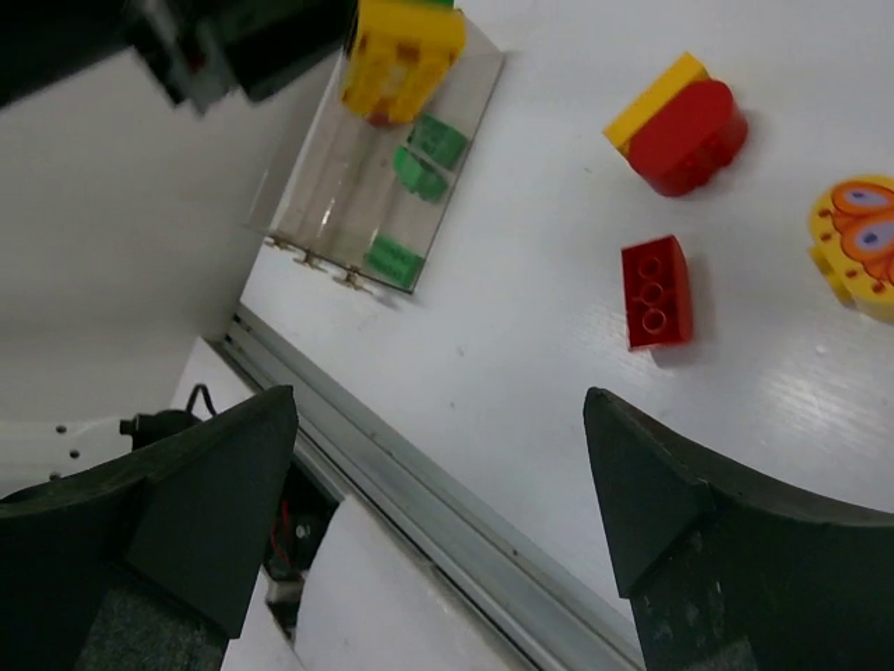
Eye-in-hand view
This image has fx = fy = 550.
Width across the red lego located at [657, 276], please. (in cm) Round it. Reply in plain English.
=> In reality, the red lego located at [657, 276] is 3 cm wide.
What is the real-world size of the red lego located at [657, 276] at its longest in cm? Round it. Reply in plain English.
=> In real life, the red lego located at [657, 276] is about 6 cm long.
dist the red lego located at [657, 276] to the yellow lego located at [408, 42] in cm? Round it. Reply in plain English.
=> In the real scene, the red lego located at [657, 276] and the yellow lego located at [408, 42] are separated by 19 cm, point to point.
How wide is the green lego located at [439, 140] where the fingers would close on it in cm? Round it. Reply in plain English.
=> Side to side, the width of the green lego located at [439, 140] is about 3 cm.
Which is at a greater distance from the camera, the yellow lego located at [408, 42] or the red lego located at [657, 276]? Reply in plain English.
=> Of the yellow lego located at [408, 42] and the red lego located at [657, 276], the more remote from the camera is the red lego.
